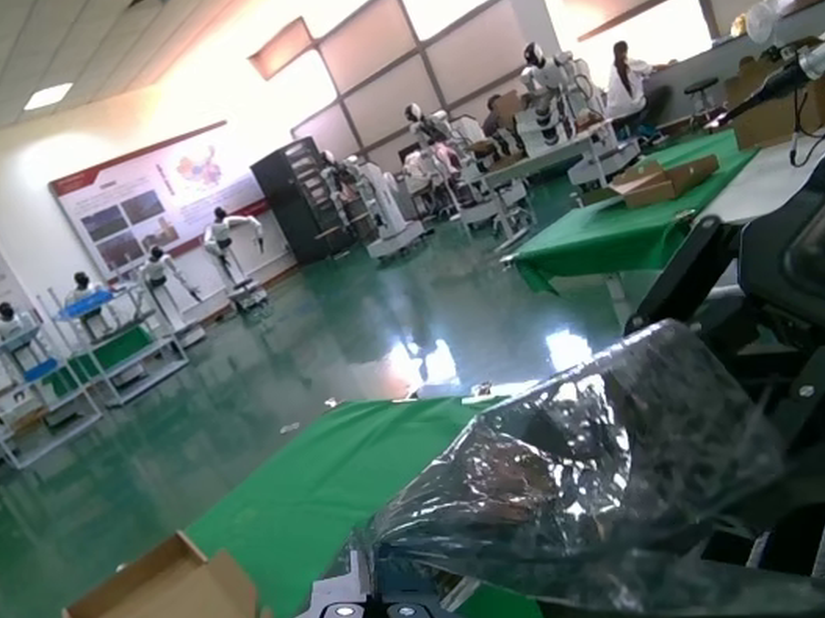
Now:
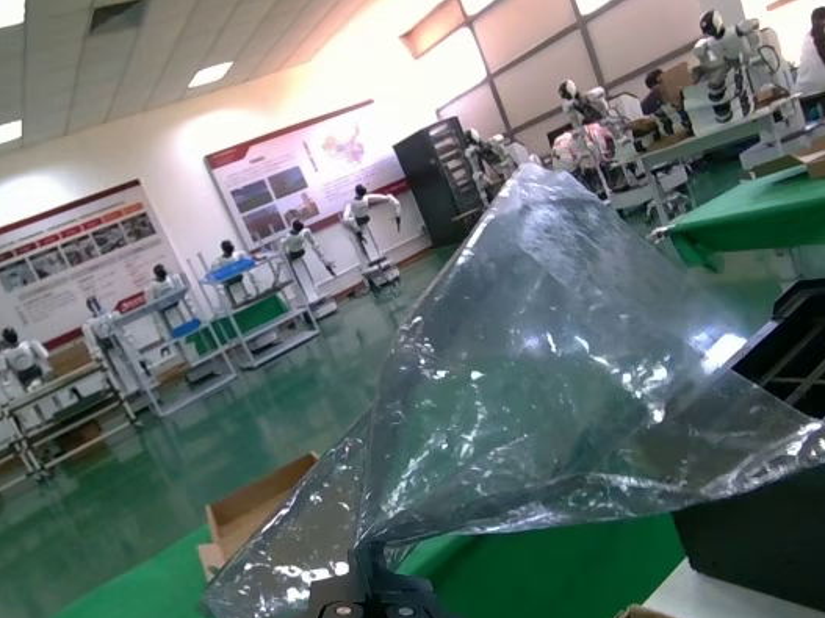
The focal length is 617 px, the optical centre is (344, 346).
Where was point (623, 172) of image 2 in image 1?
[470, 189]
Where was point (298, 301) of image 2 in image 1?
[163, 330]
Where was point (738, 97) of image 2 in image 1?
[561, 122]
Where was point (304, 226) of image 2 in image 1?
[163, 252]
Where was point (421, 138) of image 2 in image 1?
[278, 158]
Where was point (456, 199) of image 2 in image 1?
[316, 217]
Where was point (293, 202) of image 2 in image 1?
[150, 227]
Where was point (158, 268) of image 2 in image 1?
[4, 306]
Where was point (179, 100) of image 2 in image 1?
[15, 124]
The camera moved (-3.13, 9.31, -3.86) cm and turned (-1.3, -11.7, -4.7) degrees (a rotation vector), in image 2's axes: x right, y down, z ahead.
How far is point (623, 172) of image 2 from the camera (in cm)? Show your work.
In image 1: (470, 189)
Lens distortion: small
Corrected for the turn = (470, 189) rotated by (1.3, 11.7, 4.7) degrees = (625, 180)
Shift in y = 180 - 172 = 8 px, too small to triangulate
Estimated depth ≈ 575.5 cm
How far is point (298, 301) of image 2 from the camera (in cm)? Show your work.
In image 1: (163, 330)
Lens distortion: small
Corrected for the turn = (163, 330) rotated by (1.3, 11.7, 4.7) degrees = (296, 308)
Shift in y = 308 - 301 = 7 px, too small to triangulate
Estimated depth ≈ 805.9 cm
